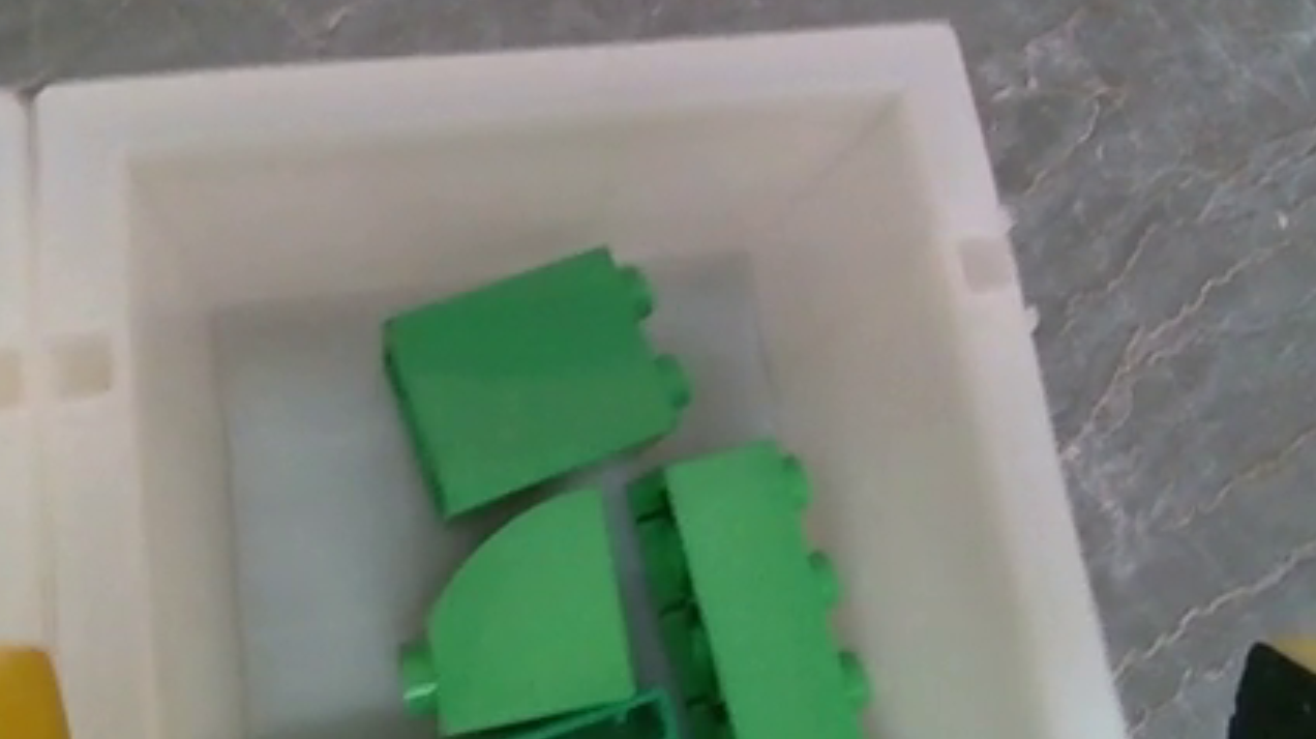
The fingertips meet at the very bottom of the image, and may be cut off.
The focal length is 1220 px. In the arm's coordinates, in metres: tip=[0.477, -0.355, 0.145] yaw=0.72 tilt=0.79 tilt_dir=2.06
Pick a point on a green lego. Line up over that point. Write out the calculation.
Green lego: pixel (526, 377)
Spot straight below the gripper: (501, 682)
Error right in the picture ≈ 0.003 m
Error up in the picture ≈ 0.044 m
Picture right, in the arm's axes = (cos(yaw), sin(yaw)) = (cos(0.72), sin(0.72)) = (0.752, 0.659)
Picture up, in the arm's axes = (-sin(yaw), cos(yaw)) = (-0.659, 0.752)
Move = error right × picture right + error up × picture up = 0.003 × (0.752, 0.659) + 0.044 × (-0.659, 0.752) = (-0.027, 0.035) m
Target = tip + move = (0.477, -0.355) + (-0.027, 0.035) = (0.450, -0.320) m
Length of the move = √((-0.027)² + 0.035²) = 0.044 m
Lined up before moving (within 0.02 m)? 0.044 ≥ 0.02, so no
